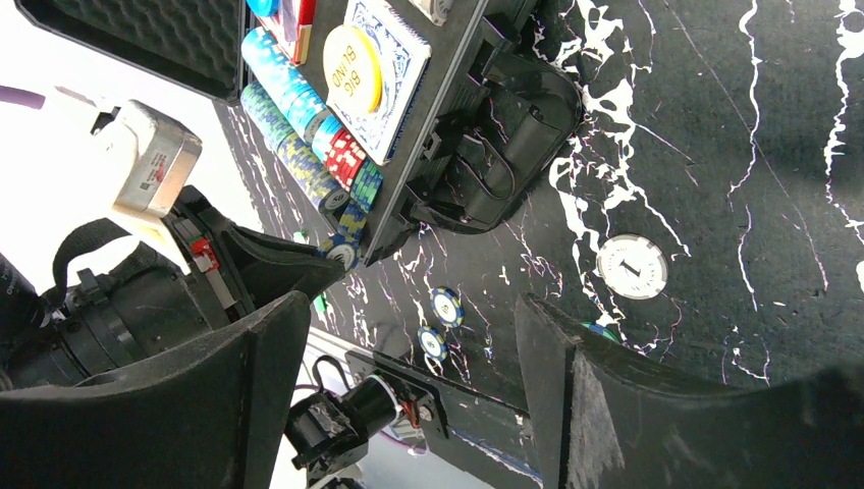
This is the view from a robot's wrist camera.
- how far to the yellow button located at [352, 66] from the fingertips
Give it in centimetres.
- about 16.3 centimetres
